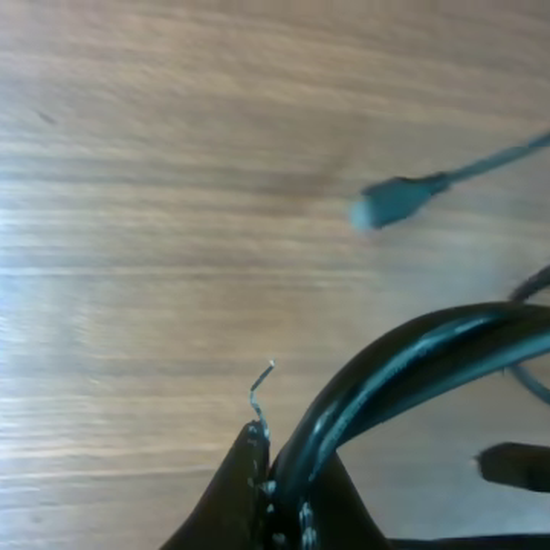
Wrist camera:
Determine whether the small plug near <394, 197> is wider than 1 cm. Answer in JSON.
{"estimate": true}
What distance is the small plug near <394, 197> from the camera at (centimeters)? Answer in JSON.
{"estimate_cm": 29.7}
